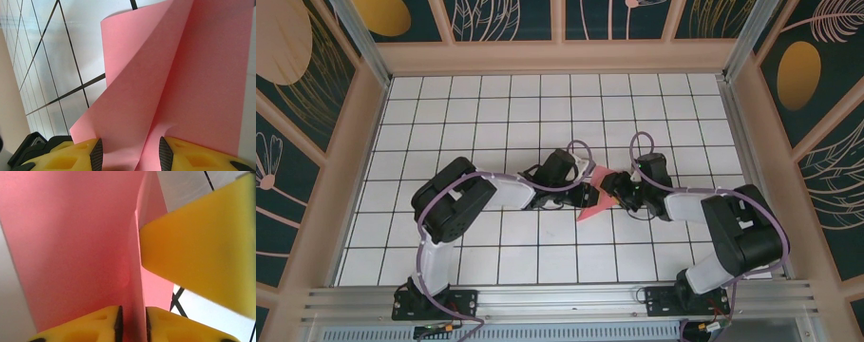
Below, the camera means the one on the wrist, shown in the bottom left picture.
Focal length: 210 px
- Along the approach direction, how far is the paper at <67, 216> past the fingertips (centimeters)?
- 1.8 cm
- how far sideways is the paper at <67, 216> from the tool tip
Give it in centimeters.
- 2.9 cm left
